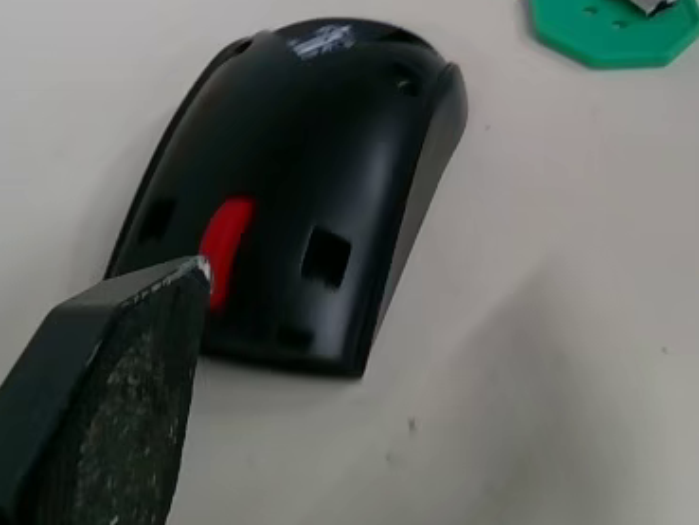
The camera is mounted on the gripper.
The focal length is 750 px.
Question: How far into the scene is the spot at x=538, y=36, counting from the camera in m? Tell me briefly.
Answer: Close to 0.198 meters.

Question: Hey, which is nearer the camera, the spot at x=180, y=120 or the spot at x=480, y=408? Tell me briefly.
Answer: Closer: the spot at x=480, y=408

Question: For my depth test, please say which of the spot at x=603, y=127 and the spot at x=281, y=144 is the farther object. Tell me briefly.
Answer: I'd go with the spot at x=603, y=127.

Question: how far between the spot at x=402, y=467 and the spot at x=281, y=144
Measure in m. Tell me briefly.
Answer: Around 0.066 meters.

